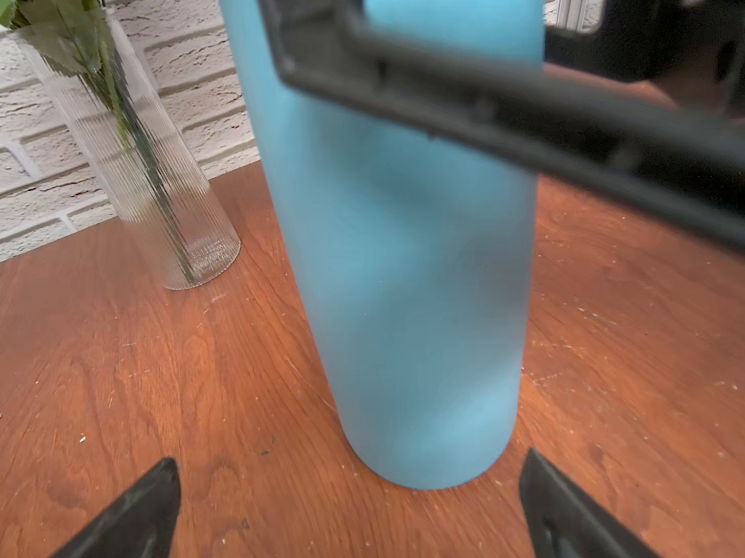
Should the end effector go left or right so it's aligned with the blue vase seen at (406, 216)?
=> The answer is right.
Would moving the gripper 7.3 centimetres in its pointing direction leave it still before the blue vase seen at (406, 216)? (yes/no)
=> No
